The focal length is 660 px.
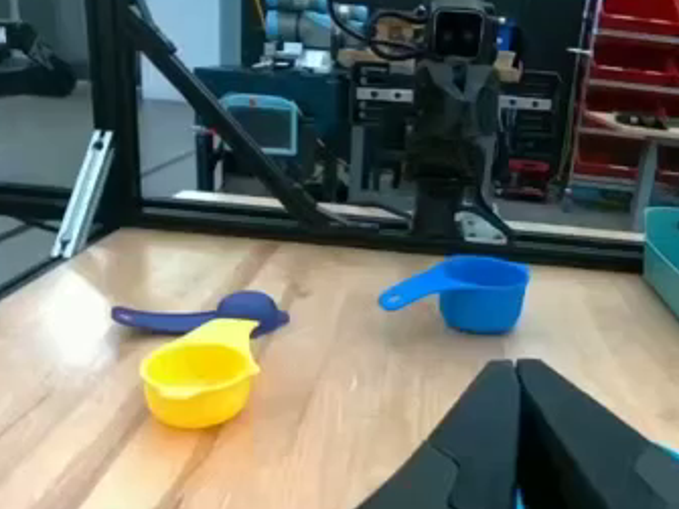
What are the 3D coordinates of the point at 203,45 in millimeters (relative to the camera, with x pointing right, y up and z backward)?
(-919, 1455, -4831)

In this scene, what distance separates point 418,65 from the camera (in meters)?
0.551

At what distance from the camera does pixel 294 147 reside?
2537 mm

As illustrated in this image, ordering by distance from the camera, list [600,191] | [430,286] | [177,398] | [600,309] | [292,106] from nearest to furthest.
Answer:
[177,398] < [430,286] < [600,309] < [292,106] < [600,191]

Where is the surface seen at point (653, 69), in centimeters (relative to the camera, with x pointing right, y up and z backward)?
(185.3, 109.6, -365.9)

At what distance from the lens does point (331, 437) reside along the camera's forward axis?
0.404 m

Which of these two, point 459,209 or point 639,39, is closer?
point 459,209

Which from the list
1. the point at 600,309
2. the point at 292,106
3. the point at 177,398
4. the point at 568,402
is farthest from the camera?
the point at 292,106

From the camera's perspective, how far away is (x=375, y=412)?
429 mm

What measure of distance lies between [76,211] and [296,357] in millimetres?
335

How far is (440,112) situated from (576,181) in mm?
3248

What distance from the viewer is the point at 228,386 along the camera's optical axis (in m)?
0.399

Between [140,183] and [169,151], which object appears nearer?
[140,183]

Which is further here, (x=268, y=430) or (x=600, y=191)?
(x=600, y=191)

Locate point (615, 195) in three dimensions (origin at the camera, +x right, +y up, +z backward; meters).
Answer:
(1.569, 0.338, -3.554)

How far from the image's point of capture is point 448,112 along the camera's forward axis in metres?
0.546

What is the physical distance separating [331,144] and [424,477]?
8.776 feet

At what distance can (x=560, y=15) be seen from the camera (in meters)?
3.634

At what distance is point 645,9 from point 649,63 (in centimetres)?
31.2

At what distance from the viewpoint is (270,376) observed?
473 millimetres

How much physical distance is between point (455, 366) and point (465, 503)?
0.445 m

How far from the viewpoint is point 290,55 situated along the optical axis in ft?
8.941

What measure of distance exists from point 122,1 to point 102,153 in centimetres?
15.6
